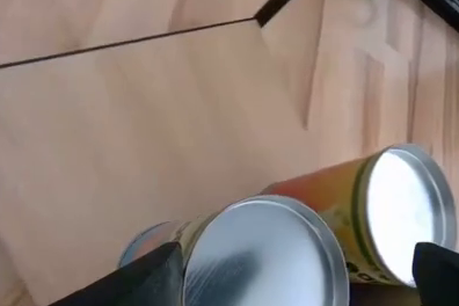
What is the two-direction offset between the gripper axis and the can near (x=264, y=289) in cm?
Left 1.3cm / down 2.0cm
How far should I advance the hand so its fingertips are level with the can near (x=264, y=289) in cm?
1.1cm
